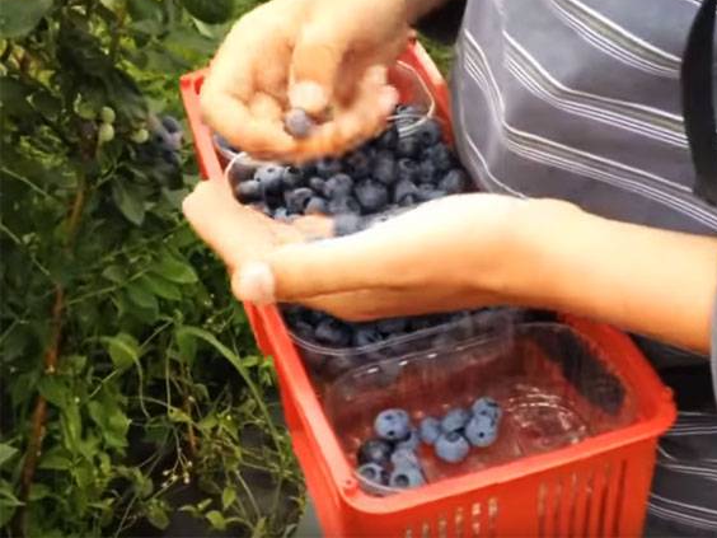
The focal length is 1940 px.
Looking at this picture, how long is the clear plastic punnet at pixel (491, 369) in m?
Around 0.19 m long.

